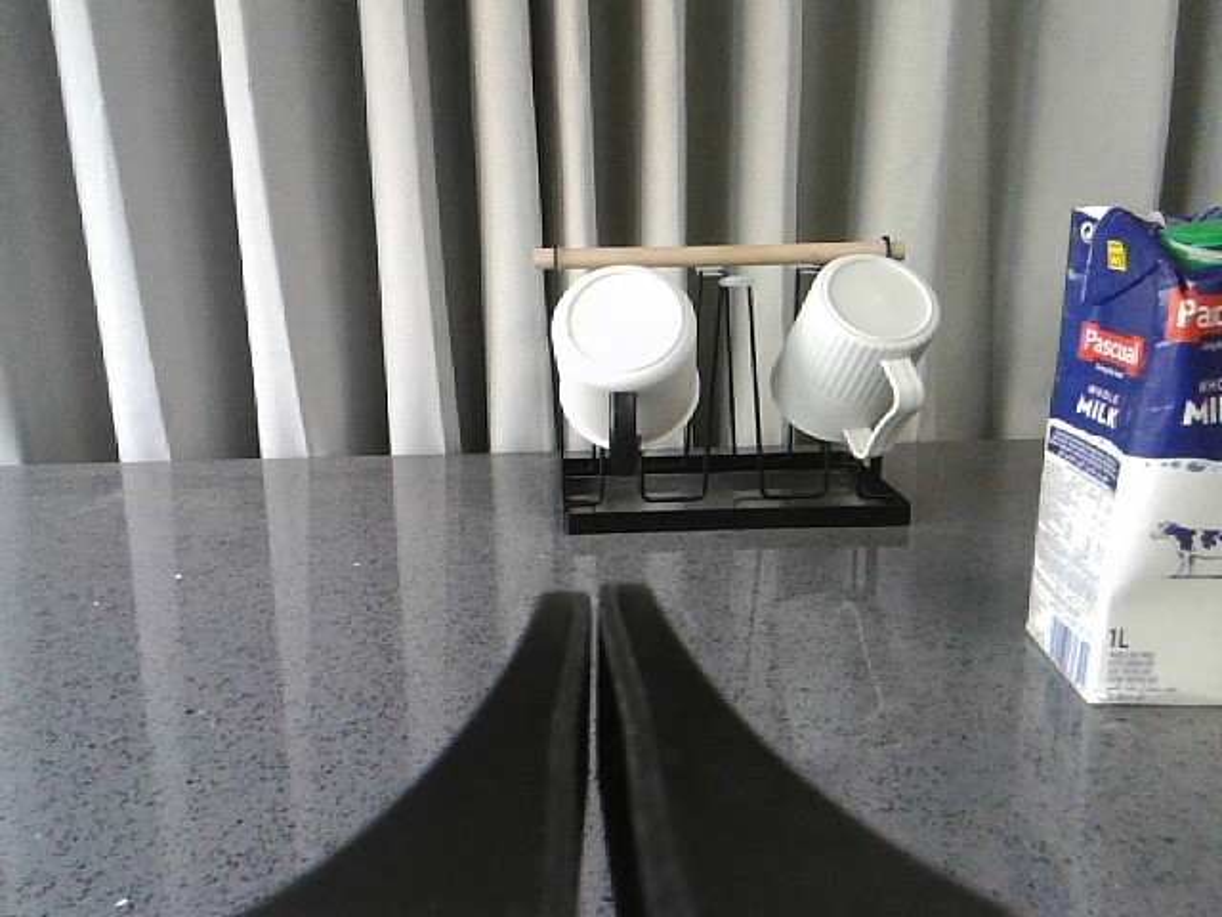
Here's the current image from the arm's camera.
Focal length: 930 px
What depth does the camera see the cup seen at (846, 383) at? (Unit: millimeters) 563 millimeters
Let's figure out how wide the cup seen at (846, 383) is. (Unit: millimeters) 86 millimeters
